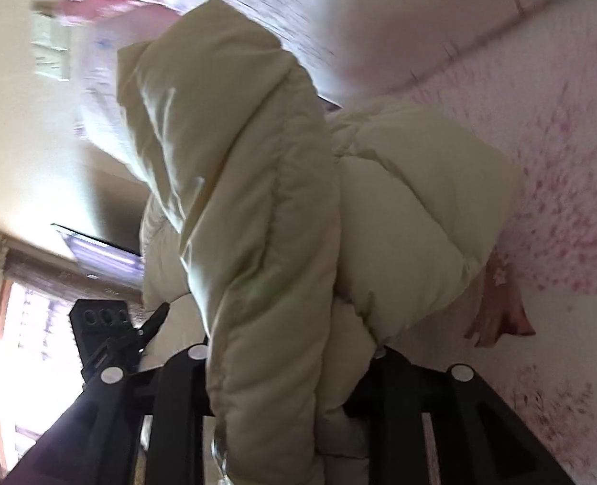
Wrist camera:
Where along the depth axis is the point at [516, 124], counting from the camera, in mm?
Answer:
Maybe 127 mm.
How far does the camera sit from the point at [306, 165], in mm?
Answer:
Its depth is about 72 mm.
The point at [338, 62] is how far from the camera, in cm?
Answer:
Looks like 24.8 cm.
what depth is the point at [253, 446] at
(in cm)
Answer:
6.6 cm, roughly.
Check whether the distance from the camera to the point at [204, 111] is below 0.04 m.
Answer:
no
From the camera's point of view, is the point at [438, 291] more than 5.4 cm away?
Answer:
yes
